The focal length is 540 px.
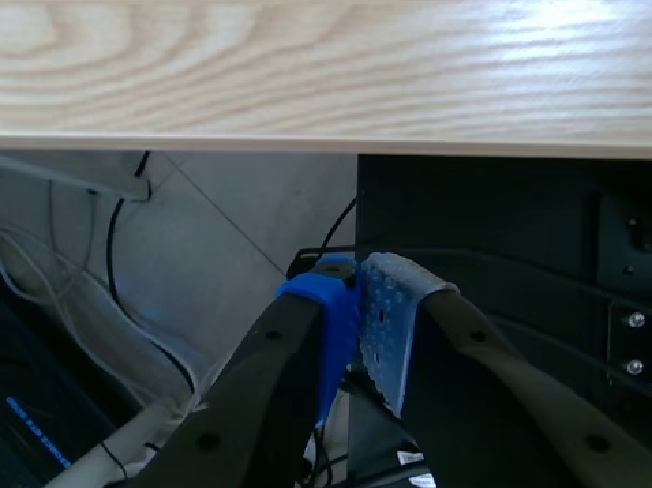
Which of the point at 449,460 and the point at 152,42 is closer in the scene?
the point at 449,460

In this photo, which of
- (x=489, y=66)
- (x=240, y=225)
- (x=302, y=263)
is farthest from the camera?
(x=240, y=225)

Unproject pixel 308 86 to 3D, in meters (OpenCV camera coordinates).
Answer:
(-0.004, -0.041, 0.139)

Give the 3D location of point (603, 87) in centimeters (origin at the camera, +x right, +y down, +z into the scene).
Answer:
(7.0, -3.9, 13.6)

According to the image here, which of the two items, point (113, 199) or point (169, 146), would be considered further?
point (113, 199)

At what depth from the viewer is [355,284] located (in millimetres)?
120

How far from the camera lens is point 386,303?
11.3 cm

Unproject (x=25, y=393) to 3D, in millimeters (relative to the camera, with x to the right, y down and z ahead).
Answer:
(-440, 219, 768)

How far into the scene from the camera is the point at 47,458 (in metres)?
0.704

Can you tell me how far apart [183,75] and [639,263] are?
0.329 metres

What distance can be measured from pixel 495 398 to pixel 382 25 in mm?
100

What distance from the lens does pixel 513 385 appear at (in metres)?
0.074

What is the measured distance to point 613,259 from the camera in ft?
1.167

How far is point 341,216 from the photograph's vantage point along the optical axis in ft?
2.791

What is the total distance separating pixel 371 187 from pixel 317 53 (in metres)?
0.237

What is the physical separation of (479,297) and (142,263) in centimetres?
66.0

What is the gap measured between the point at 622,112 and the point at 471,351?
0.088 meters

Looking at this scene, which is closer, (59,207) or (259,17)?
(259,17)

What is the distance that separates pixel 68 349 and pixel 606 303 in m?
0.788

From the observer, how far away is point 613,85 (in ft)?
0.445

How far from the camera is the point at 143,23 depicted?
141 mm

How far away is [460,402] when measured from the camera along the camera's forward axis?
8.7cm

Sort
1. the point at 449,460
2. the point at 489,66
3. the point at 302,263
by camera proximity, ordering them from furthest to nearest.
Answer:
the point at 302,263 → the point at 489,66 → the point at 449,460
